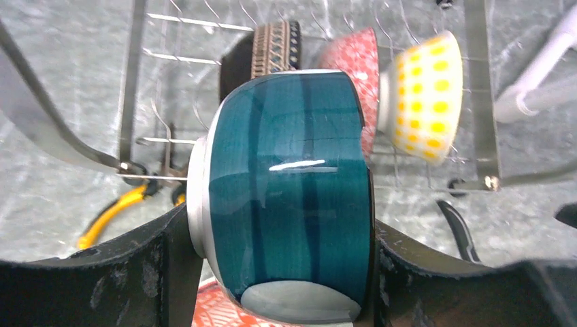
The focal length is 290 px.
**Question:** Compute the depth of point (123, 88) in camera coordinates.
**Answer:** 32 centimetres

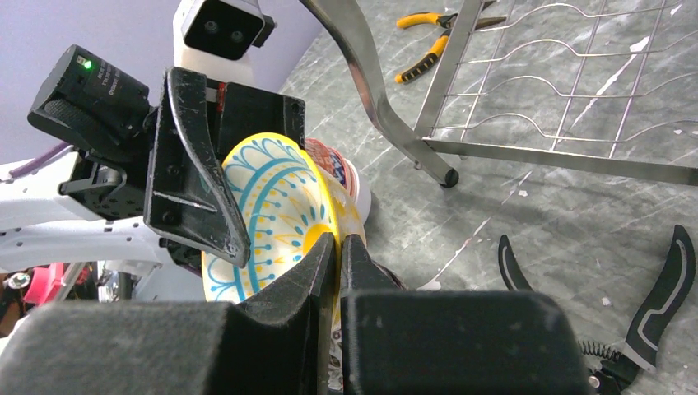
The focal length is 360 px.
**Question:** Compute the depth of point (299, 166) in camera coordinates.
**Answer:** 19 centimetres

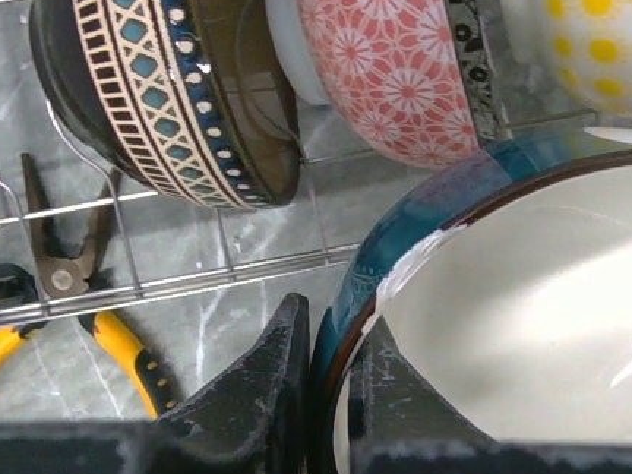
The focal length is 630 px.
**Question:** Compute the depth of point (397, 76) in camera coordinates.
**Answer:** 16 centimetres

